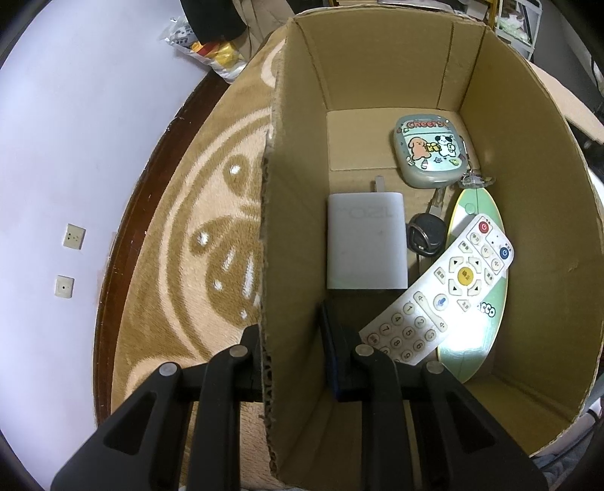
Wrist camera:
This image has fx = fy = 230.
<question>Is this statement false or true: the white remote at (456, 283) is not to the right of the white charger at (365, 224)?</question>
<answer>false</answer>
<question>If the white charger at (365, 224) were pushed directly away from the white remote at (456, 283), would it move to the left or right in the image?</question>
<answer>left</answer>
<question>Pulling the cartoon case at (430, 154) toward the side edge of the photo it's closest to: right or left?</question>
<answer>right</answer>
